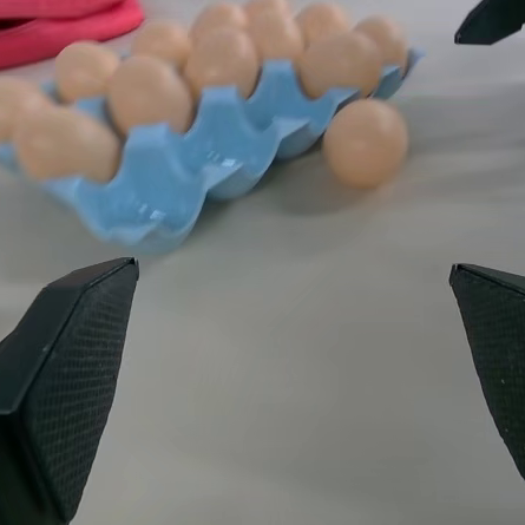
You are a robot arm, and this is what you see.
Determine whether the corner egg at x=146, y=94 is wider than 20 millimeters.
Yes.
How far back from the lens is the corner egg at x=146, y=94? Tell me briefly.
219 millimeters from the camera.
